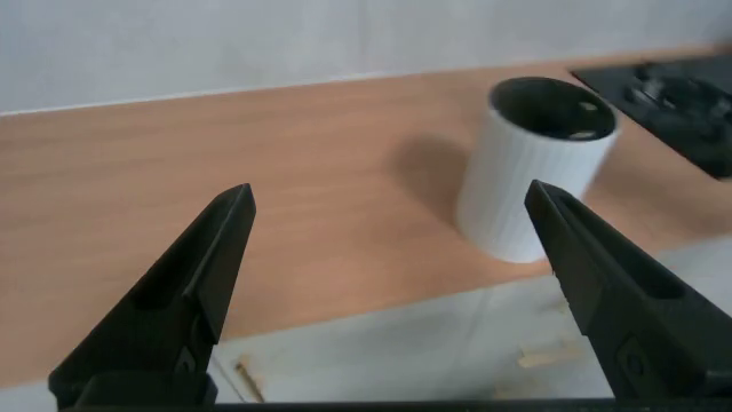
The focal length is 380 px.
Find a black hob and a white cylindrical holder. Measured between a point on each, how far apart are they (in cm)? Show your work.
Black hob: pixel (671, 95), depth ~ 81.7 cm
White cylindrical holder: pixel (532, 115), depth ~ 44.4 cm
Gap in the image plane ~ 50.4 cm
Depth gap = 81.7 - 44.4 = 37.3 cm
Distance = sqrt(gap in the image plane**2 + depth gap**2) = sqrt(50.4**2 + 37.3**2) = 62.7 cm
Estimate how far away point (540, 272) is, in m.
0.50
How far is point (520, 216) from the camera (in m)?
0.44
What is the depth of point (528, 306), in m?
0.62
